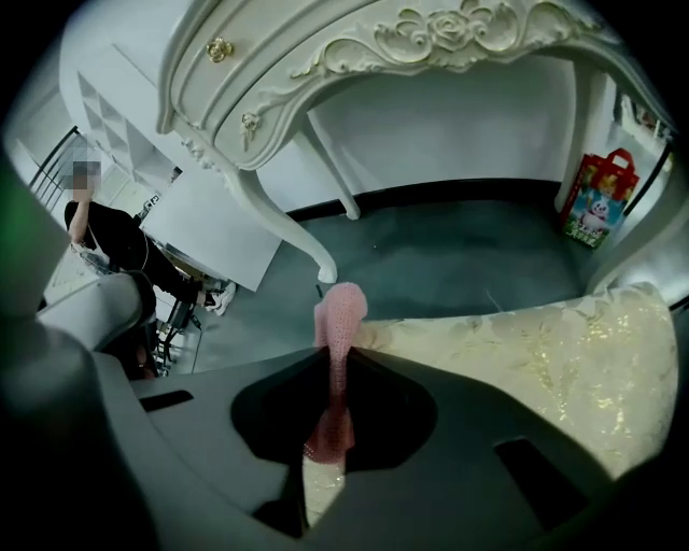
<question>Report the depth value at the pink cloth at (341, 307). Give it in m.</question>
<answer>0.103</answer>
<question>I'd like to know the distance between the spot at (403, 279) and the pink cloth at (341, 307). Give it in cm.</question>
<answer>52.3</answer>
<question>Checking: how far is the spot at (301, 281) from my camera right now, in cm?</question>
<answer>81.7</answer>
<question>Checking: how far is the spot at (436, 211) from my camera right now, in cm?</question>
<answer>62.8</answer>
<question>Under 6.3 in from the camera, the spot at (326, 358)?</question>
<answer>yes</answer>
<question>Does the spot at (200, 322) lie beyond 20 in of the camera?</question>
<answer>yes</answer>
